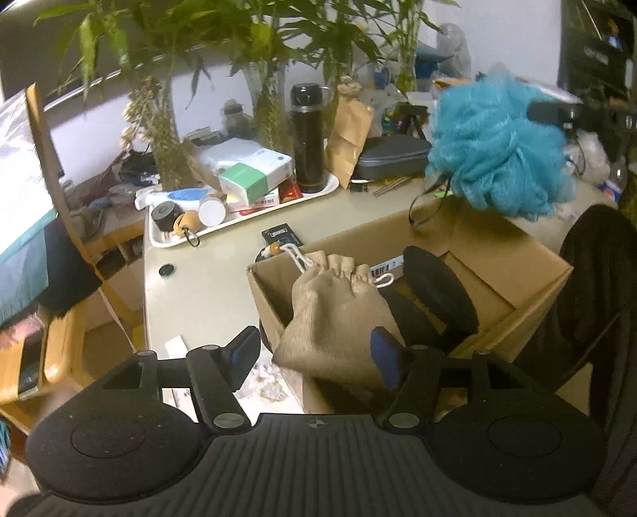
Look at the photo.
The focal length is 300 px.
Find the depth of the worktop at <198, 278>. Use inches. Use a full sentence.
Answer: From where the picture was taken, the worktop at <198, 278> is about 18.7 inches away.
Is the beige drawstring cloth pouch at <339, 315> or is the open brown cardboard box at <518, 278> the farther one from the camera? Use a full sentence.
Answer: Of the beige drawstring cloth pouch at <339, 315> and the open brown cardboard box at <518, 278>, the more remote from the camera is the open brown cardboard box.
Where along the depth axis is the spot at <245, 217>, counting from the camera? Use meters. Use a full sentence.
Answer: Along the camera's viewing axis, the spot at <245, 217> is 0.562 meters out.
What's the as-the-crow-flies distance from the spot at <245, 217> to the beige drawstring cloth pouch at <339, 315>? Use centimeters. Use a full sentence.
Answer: The straight-line distance between the spot at <245, 217> and the beige drawstring cloth pouch at <339, 315> is 41.7 centimeters.
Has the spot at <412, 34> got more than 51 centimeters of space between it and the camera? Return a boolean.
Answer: True
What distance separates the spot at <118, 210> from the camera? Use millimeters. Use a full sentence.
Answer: The spot at <118, 210> appears at a camera distance of 824 millimeters.
